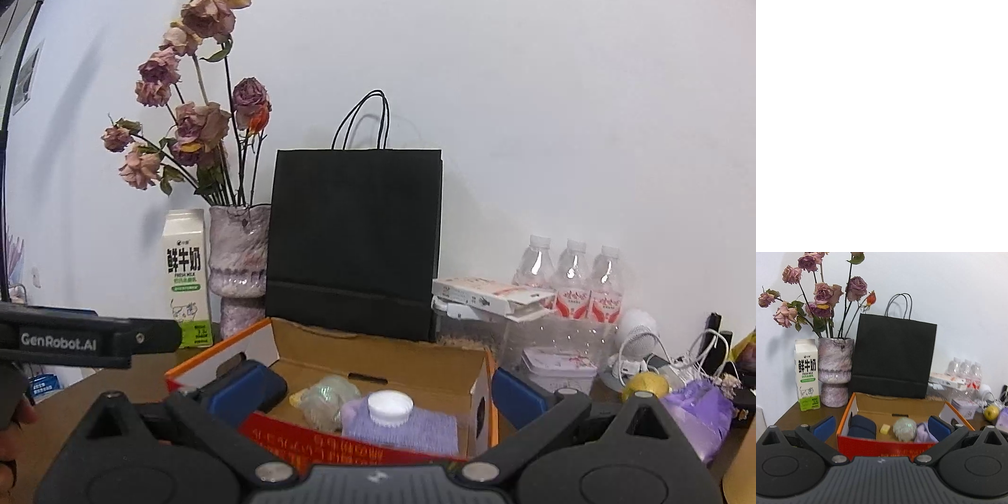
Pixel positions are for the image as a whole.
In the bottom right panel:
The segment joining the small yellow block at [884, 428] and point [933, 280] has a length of 59.9 cm.
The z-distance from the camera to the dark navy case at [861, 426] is 33.5 cm.
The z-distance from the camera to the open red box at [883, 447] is 25.4 cm.
